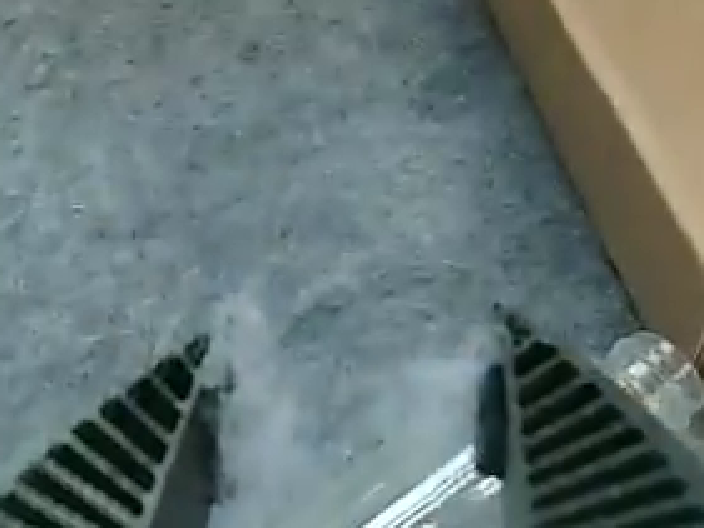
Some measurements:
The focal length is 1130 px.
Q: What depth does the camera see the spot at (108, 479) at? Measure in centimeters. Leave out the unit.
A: 10.5
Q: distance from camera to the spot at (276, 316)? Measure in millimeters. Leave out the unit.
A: 249
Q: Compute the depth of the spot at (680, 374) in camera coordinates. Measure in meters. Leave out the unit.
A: 0.221
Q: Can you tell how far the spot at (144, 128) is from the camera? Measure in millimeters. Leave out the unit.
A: 278
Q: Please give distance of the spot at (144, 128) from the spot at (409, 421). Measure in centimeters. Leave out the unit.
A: 10.1
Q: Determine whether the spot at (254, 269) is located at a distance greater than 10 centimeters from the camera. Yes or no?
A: Yes
